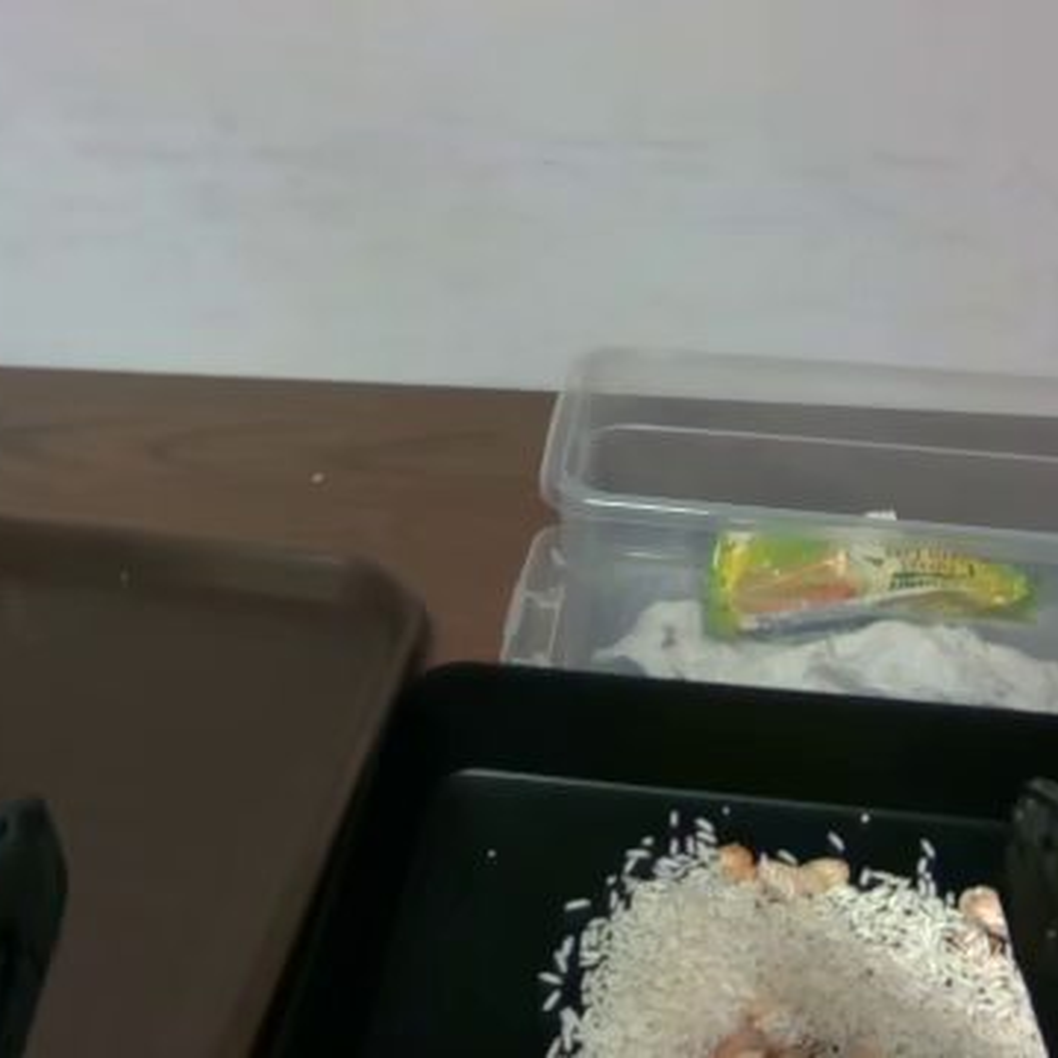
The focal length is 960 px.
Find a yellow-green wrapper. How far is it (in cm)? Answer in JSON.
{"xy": [792, 583], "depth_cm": 37.5}
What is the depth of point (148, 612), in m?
0.401
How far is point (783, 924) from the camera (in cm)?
27.6
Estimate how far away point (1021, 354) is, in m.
0.588
